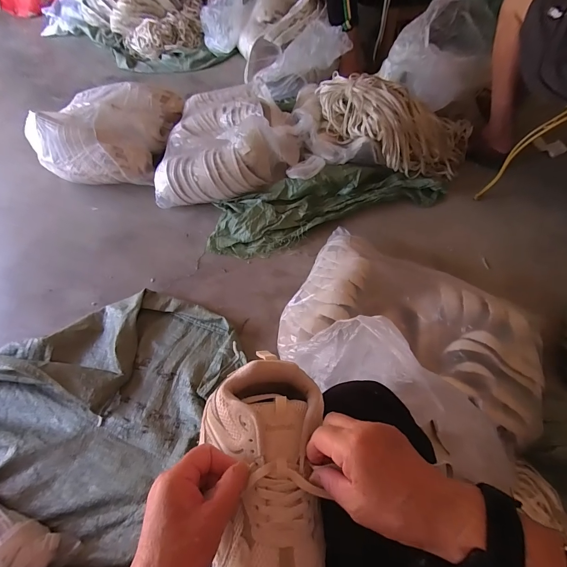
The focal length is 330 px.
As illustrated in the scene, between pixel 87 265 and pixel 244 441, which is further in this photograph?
pixel 87 265

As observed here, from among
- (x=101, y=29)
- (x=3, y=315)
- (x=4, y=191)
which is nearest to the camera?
(x=3, y=315)

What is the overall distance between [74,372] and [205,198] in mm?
613

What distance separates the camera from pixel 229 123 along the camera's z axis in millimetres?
1078

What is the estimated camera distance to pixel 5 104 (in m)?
1.553

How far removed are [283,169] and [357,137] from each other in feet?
0.820

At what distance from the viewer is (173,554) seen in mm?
231

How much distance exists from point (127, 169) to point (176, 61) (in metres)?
0.989

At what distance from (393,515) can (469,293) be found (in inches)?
22.68

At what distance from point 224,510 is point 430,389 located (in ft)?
0.787

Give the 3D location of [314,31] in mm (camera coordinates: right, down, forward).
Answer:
(114, -921, 1193)

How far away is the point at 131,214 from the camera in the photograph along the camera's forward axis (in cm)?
108.7

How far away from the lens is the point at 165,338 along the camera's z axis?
0.857 meters

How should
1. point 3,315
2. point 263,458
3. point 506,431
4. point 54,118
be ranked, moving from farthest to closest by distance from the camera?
1. point 54,118
2. point 3,315
3. point 506,431
4. point 263,458

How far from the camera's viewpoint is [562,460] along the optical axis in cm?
62.8

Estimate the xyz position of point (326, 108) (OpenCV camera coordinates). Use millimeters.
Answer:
(137, -556, 1037)

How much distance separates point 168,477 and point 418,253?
0.932 meters

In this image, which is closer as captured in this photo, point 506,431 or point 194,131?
point 506,431

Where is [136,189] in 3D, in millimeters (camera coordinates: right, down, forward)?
(-525, -335, 1166)

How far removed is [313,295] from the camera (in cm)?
72.0

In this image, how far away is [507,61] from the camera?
0.953 meters

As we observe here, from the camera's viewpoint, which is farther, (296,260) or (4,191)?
(4,191)

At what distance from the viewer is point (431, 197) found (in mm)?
1100
